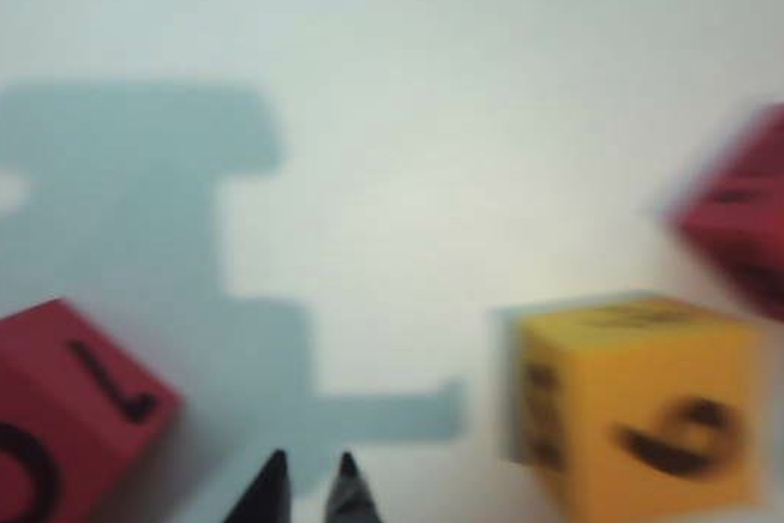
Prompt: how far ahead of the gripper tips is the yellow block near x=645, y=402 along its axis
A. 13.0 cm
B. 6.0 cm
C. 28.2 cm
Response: B

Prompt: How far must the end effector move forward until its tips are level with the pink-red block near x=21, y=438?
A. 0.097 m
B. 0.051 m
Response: B

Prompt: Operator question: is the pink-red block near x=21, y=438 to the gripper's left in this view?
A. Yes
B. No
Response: A

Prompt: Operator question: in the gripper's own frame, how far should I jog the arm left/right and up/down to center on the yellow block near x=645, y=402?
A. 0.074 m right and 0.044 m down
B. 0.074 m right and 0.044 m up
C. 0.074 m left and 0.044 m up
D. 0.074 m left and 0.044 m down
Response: A

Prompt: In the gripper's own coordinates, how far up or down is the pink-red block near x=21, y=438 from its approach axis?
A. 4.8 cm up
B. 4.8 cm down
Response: B

